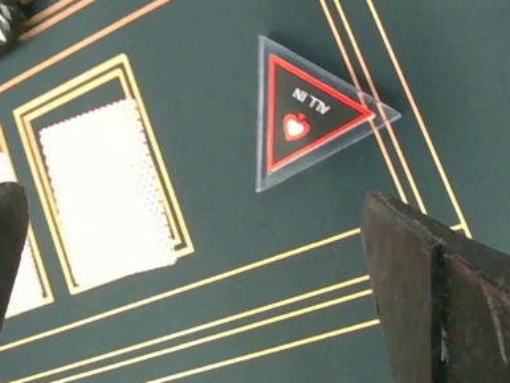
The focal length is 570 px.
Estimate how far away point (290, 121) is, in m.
0.255
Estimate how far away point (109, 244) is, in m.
0.300
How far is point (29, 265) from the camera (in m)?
0.319
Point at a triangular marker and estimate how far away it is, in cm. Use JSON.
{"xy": [319, 115], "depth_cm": 25.0}
